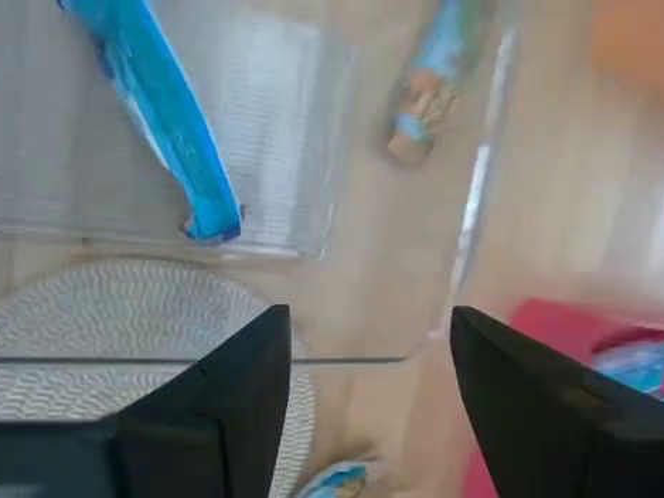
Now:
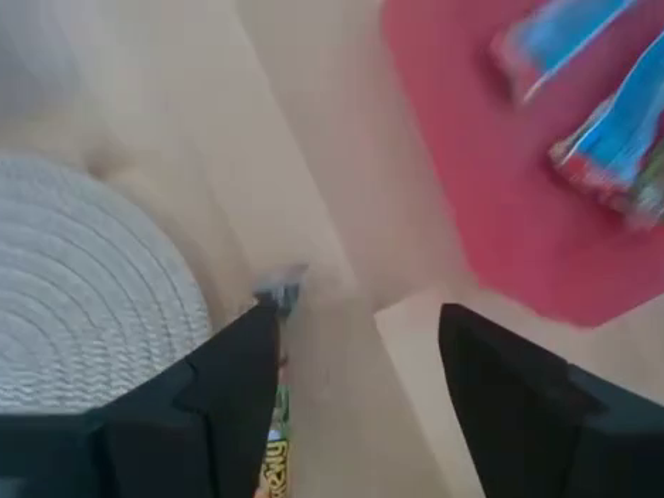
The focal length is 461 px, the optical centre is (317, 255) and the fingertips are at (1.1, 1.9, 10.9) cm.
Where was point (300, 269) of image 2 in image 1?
[373, 448]
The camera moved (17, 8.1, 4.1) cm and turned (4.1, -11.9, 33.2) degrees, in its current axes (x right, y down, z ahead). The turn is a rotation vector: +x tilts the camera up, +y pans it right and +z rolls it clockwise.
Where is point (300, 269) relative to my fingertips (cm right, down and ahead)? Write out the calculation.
In image 1: (373, 448)
Lens distortion: small
Without the rotation = (373, 448) rotated by (-4.1, 11.9, -33.2) degrees = (592, 404)
Disparity in x = 592 − 300 = 292 px
Pixels from centre = 592 − 317 = 275 px
Depth = (focal length × move right − pixels from centre × move ahead) ÷ disparity = (461 × 17 − 275 × 4.1) ÷ 292 = (7837 − 1127.5) ÷ 292 = 6709.5 ÷ 292 = 23.0 cm
Right of the camera = (x − centre x) × depth ÷ focal length = (300 − 317) × 23.0 ÷ 461 = -0.8 cm
Down from the camera = (y − centre y) × depth ÷ focal length = (269 − 255) × 23.0 ÷ 461 = 0.7 cm
Offset = (right, down, depth) − fingertips = (-0.8, 0.7, 23.0) − (1.1, 1.9, 10.9) = (-1.9, -1.2, 12.1) cm
If I closed now, would that point be between the fingertips? no
